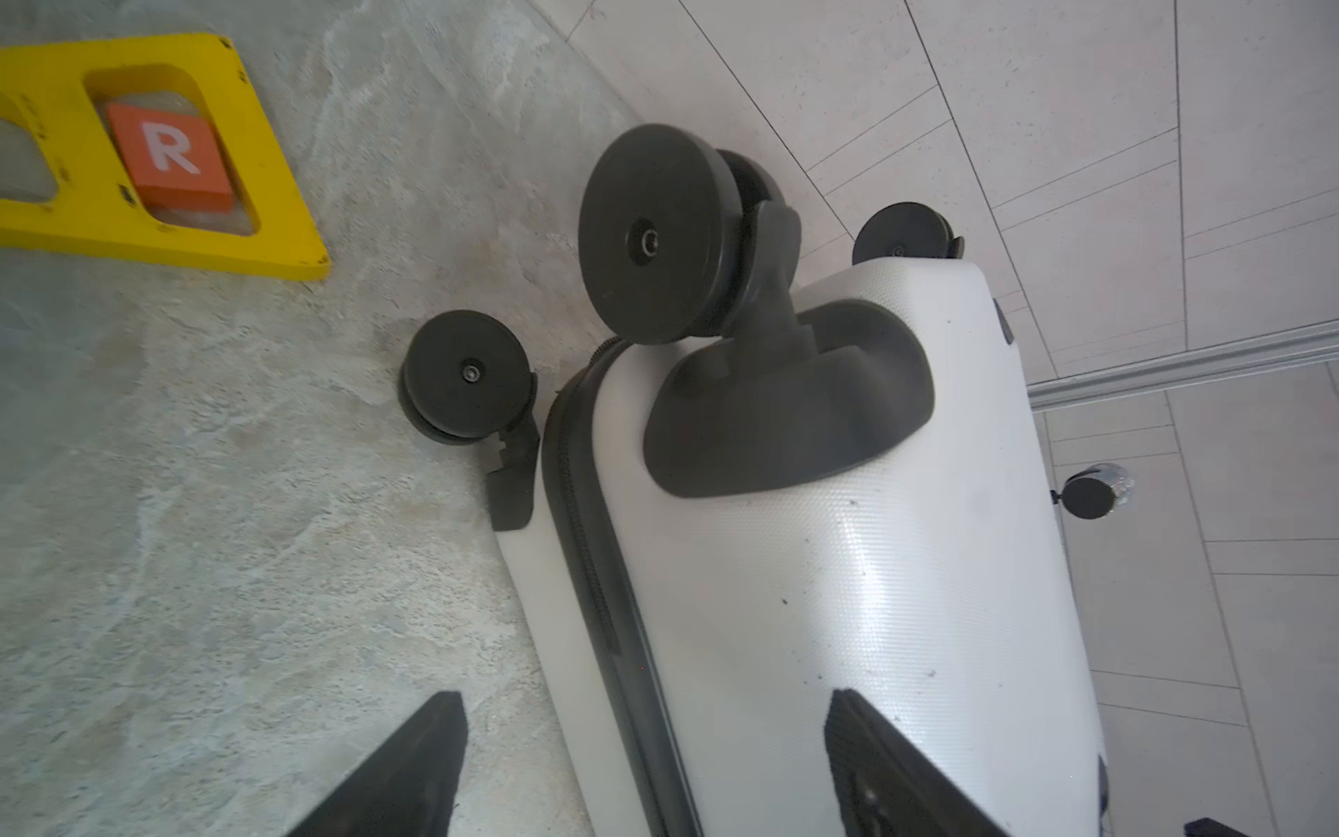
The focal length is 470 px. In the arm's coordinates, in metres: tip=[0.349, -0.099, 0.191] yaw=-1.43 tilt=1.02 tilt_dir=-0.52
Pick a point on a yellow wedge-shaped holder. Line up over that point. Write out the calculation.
Yellow wedge-shaped holder: at (109, 222)
Spot straight below the gripper: (383, 628)
Gap right in the picture ≈ -0.113 m
Gap up in the picture ≈ 0.138 m
Picture right, in the arm's axes = (cos(yaw), sin(yaw)) = (cos(-1.43), sin(-1.43)) = (0.140, -0.990)
Picture up, in the arm's axes = (-sin(yaw), cos(yaw)) = (0.990, 0.140)
Move = gap right × picture right + gap up × picture up = -0.113 × (0.140, -0.990) + 0.138 × (0.990, 0.140) = (0.121, 0.131) m
New position = tip + move = (0.349, -0.099) + (0.121, 0.131) = (0.470, 0.032) m
Length of the move = √(0.121² + 0.131²) = 0.178 m
Lined up already (within 0.02 m)? 0.178 ≥ 0.02, so no
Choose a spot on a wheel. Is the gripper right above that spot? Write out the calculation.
Wheel: at (467, 381)
Spot straight below the gripper: (383, 628)
Gap right in the picture ≈ 0.010 m
Gap up in the picture ≈ 0.105 m
Picture right, in the arm's axes = (cos(yaw), sin(yaw)) = (cos(-1.43), sin(-1.43)) = (0.140, -0.990)
Picture up, in the arm's axes = (-sin(yaw), cos(yaw)) = (0.990, 0.140)
Move = gap right × picture right + gap up × picture up = 0.010 × (0.140, -0.990) + 0.105 × (0.990, 0.140) = (0.105, 0.005) m
New position = tip + move = (0.349, -0.099) + (0.105, 0.005) = (0.454, -0.094) m
Length of the move = √(0.105² + 0.005²) = 0.105 m
Lined up (within 0.02 m)? 0.105 ≥ 0.02, so no
